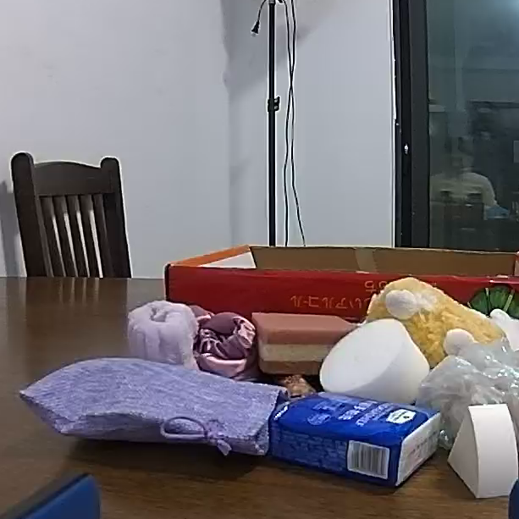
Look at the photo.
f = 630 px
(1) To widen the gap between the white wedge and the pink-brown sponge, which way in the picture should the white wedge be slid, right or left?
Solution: right
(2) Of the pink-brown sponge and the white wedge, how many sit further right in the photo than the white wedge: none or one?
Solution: none
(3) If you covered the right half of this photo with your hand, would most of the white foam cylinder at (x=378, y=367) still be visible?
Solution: no
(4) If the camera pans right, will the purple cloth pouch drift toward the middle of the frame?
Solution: no
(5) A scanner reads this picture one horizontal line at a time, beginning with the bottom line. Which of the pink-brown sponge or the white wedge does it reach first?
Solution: the white wedge
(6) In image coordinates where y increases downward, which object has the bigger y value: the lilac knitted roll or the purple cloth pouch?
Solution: the purple cloth pouch
